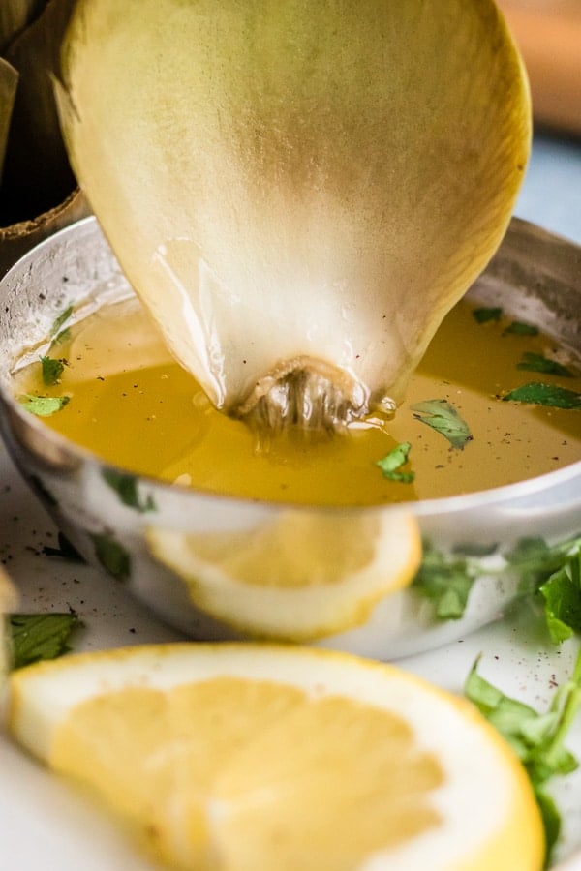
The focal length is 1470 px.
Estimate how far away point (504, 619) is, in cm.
25.0
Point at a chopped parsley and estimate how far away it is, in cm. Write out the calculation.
Pixel: (41, 636)
Endpoints: (12, 647), (79, 620)
Size in pixels = sqrt((79 - 12)^2 + (647 - 620)^2) = 72 px
Real size ≈ 1.2 cm
Distance from the camera = focal length * real size / size in pixels = 1470 * 1.2 / 72 = 24.5 cm
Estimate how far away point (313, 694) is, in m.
0.217
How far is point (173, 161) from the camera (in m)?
0.274
